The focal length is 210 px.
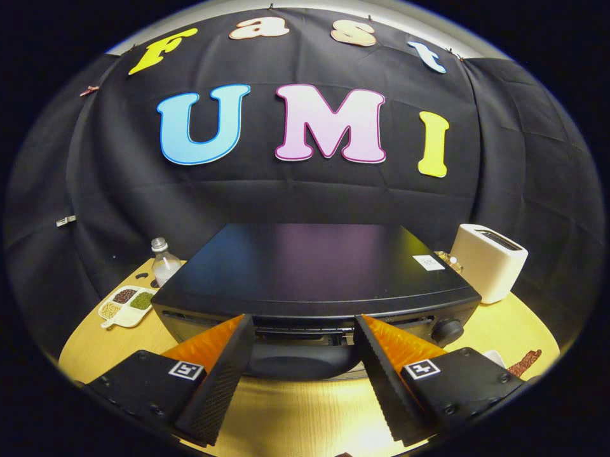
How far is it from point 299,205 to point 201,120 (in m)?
0.452

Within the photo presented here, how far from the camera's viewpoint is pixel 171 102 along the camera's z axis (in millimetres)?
446

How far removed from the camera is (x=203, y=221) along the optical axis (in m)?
0.610

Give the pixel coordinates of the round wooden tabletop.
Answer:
[297,419]

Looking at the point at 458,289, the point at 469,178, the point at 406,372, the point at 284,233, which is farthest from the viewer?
the point at 469,178

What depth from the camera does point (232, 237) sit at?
0.276 m

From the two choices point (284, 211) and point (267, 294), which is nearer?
point (267, 294)

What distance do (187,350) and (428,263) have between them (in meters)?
0.249

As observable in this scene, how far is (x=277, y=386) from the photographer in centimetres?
20.4

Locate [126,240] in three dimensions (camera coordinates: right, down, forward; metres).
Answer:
(-0.647, 0.042, 0.544)

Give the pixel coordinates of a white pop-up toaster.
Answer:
(488, 261)

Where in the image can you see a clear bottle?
(164,261)

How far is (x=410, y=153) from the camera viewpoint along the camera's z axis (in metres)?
0.628

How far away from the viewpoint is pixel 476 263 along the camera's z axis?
0.370 m

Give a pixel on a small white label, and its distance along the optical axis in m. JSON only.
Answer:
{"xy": [429, 262], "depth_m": 0.211}

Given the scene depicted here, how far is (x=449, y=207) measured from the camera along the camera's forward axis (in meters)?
0.728

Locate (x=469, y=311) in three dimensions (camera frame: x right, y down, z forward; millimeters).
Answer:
(168, 94, 145)

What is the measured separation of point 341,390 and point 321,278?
0.659 ft

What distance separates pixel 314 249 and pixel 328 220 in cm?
43.4

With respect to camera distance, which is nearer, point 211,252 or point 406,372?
point 406,372

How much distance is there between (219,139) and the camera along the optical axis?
538 millimetres

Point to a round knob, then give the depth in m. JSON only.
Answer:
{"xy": [447, 331], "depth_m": 0.139}
